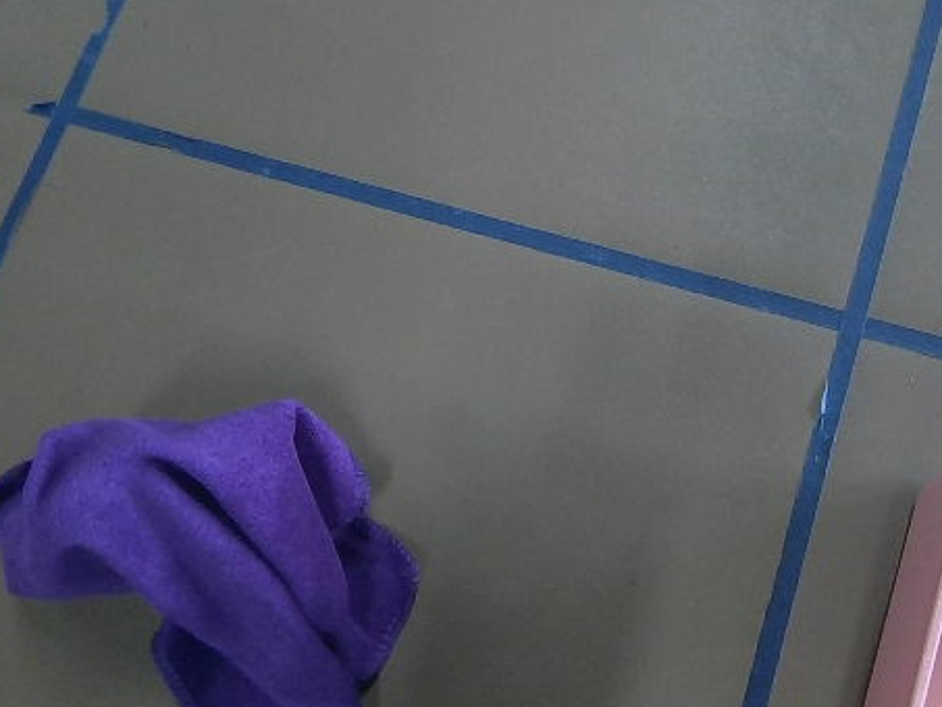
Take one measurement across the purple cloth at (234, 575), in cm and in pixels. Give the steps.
True span ≈ 15.3 cm
Edge pixels: (84, 422), (359, 703)
Span in the image = √((359 − 84)² + (703 − 422)²) = 393 px
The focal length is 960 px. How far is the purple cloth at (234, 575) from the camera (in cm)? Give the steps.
Depth = focal length × true span ÷ span in the image = 960 × 15.3 ÷ 393 = 37.4 cm
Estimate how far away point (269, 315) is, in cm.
45.4
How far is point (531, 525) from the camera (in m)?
0.424
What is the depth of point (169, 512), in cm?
34.2
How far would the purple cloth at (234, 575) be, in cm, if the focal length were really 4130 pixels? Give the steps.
Depth = focal length × true span ÷ span in the image = 4130 × 15.3 ÷ 393 = 160.8 cm
